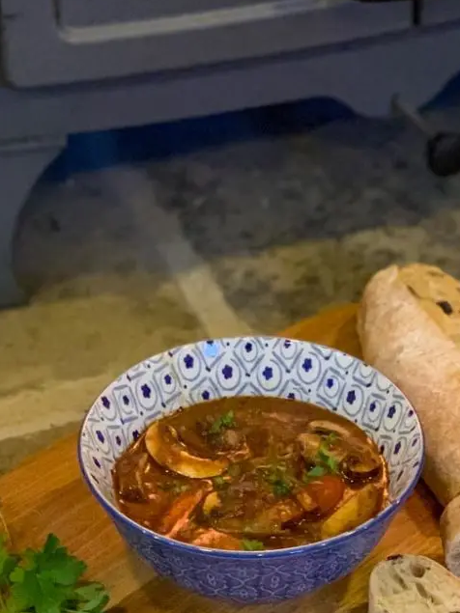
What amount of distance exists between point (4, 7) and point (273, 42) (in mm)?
220

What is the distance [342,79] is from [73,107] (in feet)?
0.75

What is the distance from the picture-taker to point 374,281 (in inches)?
45.7

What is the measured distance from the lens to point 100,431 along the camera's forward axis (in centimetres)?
99

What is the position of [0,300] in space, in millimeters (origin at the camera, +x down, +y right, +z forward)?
(-5, -189, 1343)

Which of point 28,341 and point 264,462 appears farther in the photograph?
point 28,341

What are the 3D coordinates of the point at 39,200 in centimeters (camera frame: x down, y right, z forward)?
(-10, -17, 149)

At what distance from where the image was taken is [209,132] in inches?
62.8

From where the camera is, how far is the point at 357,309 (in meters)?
1.22

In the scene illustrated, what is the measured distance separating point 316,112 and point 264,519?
77 centimetres

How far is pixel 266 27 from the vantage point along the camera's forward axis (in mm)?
1267

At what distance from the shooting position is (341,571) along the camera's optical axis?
93 cm

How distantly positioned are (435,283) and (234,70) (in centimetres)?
26

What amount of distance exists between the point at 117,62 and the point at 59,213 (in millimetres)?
269

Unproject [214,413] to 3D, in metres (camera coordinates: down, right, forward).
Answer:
(0.07, -0.01, 1.03)

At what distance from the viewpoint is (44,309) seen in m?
1.35

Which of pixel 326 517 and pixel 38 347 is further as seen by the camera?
pixel 38 347

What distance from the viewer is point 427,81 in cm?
137

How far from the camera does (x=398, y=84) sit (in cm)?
136

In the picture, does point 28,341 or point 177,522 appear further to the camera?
point 28,341

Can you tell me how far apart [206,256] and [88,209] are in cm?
14
